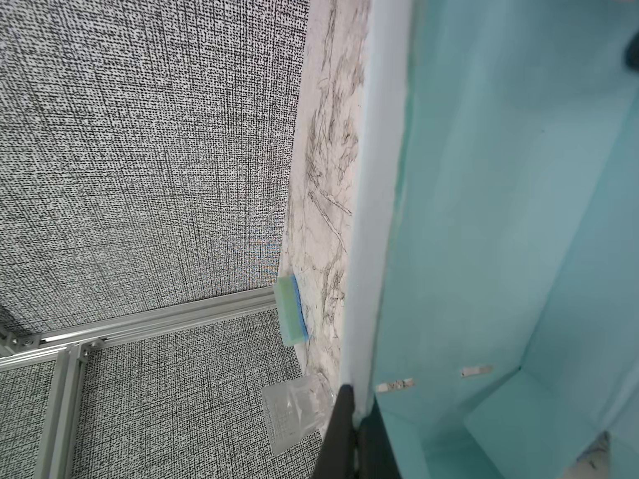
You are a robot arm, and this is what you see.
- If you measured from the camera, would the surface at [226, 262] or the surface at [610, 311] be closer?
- The surface at [610, 311]
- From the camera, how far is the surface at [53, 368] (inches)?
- 22.9 inches
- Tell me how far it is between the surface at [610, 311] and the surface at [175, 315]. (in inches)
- 28.0 inches
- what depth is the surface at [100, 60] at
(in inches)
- 14.0 inches
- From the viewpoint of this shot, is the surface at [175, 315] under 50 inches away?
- Yes
